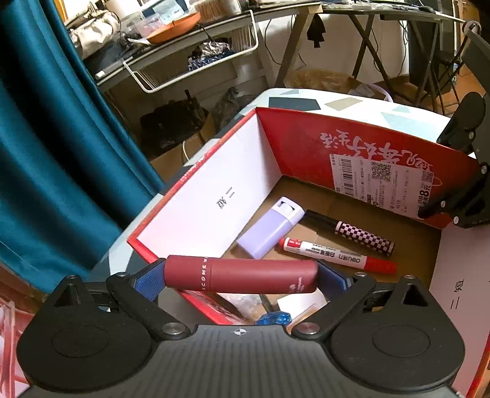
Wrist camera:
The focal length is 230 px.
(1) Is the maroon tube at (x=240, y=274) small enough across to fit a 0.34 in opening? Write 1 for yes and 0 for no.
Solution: 0
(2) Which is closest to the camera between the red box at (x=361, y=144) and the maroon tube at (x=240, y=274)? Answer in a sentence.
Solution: Of the red box at (x=361, y=144) and the maroon tube at (x=240, y=274), nearest the camera position is the maroon tube.
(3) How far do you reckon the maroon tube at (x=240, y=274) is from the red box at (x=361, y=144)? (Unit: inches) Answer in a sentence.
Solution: The maroon tube at (x=240, y=274) and the red box at (x=361, y=144) sit about 7.1 in from each other.
